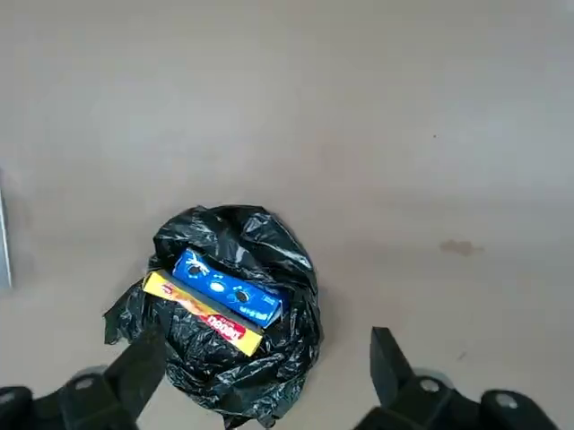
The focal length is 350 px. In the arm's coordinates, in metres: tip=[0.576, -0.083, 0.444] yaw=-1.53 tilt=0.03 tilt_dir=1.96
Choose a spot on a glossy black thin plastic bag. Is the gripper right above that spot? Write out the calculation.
Glossy black thin plastic bag: at (244, 242)
Where the gripper would land: (295, 214)
Error right in the picture: about -0.075 m
Error up in the picture: about -0.034 m
Picture right, in the arm's axes = (cos(yaw), sin(yaw)) = (cos(-1.53), sin(-1.53)) = (0.041, -0.999)
Picture up, in the arm's axes = (-sin(yaw), cos(yaw)) = (0.999, 0.041)
Move = error right * picture right + error up * picture up = -0.075 * (0.041, -0.999) + (-0.034) * (0.999, 0.041) = (-0.037, 0.074) m
Goal = tip + move = (0.576, -0.083) + (-0.037, 0.074) = (0.539, -0.009) m
Distance to move = sqrt((-0.037)^2 + 0.074^2) = 0.083 m
Lined up (within 0.02 m)? 0.083 >= 0.02, so no
